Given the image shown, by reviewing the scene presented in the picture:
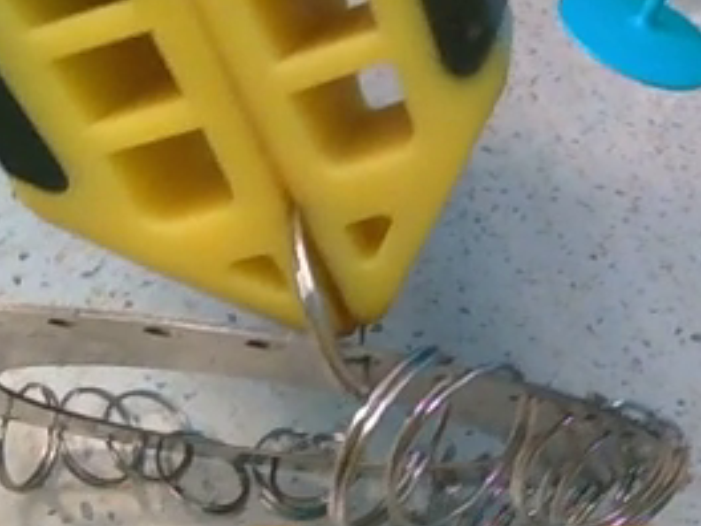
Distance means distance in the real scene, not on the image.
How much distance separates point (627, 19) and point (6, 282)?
291 millimetres

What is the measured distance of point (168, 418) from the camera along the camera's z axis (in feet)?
0.832

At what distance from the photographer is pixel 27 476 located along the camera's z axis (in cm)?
23.5

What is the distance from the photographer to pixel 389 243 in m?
0.108

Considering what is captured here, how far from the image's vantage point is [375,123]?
0.103 m

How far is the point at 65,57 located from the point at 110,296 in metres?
0.186

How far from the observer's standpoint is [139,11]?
3.55 inches

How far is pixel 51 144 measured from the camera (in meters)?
0.100

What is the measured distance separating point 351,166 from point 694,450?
220mm

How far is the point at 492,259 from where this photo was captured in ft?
1.051

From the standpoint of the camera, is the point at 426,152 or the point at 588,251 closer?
the point at 426,152

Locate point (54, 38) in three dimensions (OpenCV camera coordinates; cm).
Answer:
(-2.6, -2.0, 9.2)

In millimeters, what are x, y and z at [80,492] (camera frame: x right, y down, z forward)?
(-58, 50, 236)

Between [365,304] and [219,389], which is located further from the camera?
[219,389]

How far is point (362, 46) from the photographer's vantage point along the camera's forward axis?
92 mm

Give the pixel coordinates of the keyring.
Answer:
(73,341)

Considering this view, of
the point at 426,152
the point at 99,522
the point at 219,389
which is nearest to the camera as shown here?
the point at 426,152

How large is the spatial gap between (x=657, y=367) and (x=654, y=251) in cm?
5.2
